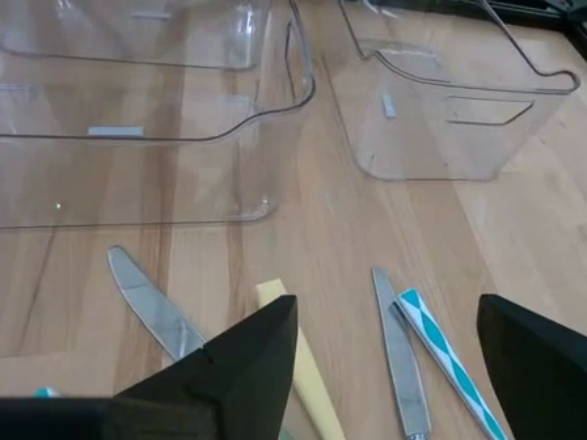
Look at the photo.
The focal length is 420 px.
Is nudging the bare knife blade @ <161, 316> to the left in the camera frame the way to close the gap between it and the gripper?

no

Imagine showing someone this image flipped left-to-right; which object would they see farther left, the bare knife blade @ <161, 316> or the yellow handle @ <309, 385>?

the yellow handle

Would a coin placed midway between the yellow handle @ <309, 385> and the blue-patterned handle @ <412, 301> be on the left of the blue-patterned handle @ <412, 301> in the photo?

yes

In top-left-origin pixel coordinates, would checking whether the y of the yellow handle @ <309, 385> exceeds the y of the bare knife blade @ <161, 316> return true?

yes

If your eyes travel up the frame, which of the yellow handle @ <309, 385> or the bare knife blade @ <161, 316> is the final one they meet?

the bare knife blade

